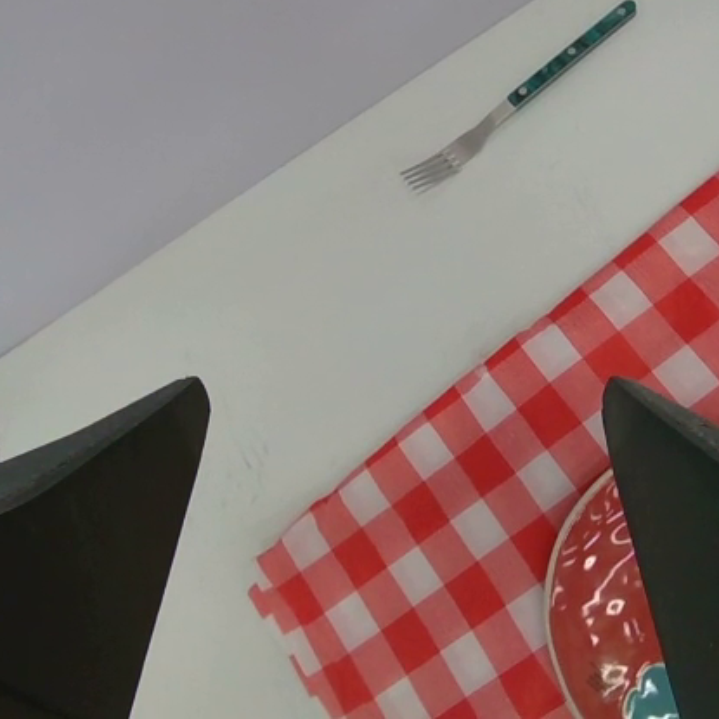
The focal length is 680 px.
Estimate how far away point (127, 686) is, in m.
0.109
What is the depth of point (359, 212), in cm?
56.1
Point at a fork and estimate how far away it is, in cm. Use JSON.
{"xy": [442, 165], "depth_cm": 54.0}
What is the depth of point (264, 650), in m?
0.502
